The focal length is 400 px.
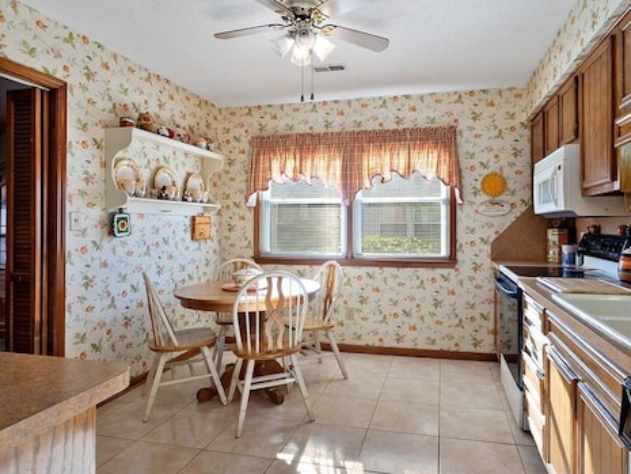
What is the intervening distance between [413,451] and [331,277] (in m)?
1.42

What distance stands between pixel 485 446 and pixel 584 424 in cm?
98

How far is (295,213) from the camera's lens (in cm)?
411

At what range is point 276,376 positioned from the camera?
271 cm

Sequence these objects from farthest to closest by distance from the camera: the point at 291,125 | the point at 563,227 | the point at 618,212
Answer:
the point at 291,125, the point at 563,227, the point at 618,212

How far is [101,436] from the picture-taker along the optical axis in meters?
2.44

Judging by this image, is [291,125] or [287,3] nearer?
[287,3]

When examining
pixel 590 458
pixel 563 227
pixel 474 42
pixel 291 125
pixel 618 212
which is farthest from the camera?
pixel 291 125

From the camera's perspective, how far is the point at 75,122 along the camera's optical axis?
273 centimetres

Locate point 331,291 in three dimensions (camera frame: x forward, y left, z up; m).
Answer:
(3.18, -0.14, -0.42)

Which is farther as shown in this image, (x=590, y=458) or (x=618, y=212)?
(x=618, y=212)

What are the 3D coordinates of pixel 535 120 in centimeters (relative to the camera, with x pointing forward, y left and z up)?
(323, -186, 99)

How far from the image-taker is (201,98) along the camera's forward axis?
4007mm

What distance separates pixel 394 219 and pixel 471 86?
1.37m

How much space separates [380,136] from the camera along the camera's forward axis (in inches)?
145

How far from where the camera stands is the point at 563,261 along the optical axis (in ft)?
9.51

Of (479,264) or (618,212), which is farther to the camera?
(479,264)

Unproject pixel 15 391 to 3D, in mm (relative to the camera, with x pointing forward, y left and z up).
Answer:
(882, 603, -312)

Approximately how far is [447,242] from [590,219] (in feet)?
3.95

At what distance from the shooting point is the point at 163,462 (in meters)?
2.17

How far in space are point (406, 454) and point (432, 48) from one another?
2.53 m

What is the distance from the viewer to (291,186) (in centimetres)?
412

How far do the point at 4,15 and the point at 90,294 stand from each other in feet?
5.48
